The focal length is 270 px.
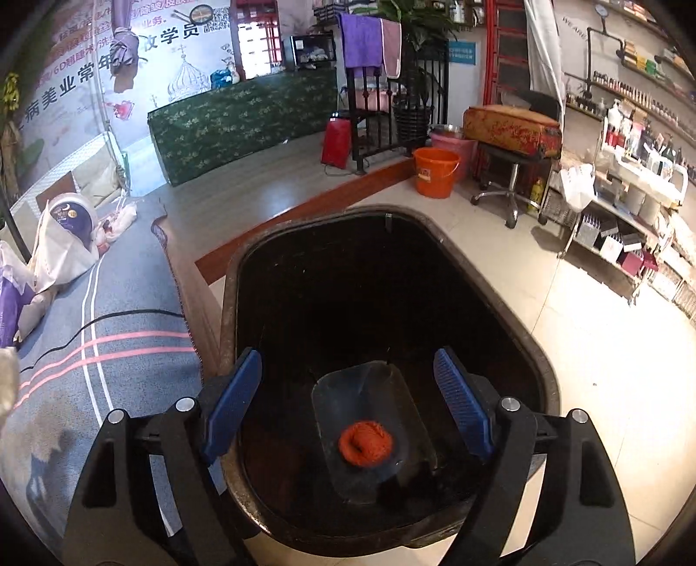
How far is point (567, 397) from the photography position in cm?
61.0

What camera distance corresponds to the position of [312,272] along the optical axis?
31.9 centimetres

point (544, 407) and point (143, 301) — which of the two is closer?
point (544, 407)

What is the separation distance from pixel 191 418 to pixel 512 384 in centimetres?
19.1

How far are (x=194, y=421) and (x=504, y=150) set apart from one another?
4.972 feet

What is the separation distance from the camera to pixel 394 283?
0.331 metres

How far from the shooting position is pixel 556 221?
128.2 cm

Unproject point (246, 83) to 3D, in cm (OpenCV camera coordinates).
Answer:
(-91.5, -175.5, 175.8)

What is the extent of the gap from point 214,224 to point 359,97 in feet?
3.414

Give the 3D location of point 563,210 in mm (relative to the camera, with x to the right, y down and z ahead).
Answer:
(1304, -439, 1216)

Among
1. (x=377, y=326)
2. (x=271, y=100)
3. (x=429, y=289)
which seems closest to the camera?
(x=429, y=289)

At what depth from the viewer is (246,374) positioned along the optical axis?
0.094 metres

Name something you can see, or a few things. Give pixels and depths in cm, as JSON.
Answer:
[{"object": "bin", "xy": [522, 344], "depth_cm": 14.9}]

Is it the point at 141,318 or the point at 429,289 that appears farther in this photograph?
the point at 429,289

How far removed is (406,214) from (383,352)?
258 millimetres

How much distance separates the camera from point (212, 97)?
1.638 metres

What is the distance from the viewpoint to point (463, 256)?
0.219m

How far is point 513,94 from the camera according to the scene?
3.583 feet
